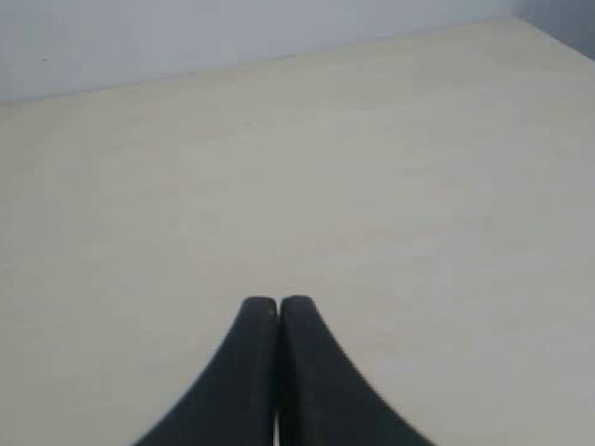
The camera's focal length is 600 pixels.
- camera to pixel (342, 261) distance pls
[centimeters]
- about 39.3 centimetres
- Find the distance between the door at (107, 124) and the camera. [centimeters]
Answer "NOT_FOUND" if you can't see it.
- NOT_FOUND
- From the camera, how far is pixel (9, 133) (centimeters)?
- about 56.5 centimetres
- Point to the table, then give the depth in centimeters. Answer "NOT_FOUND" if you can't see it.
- (131, 184), 48.2 centimetres
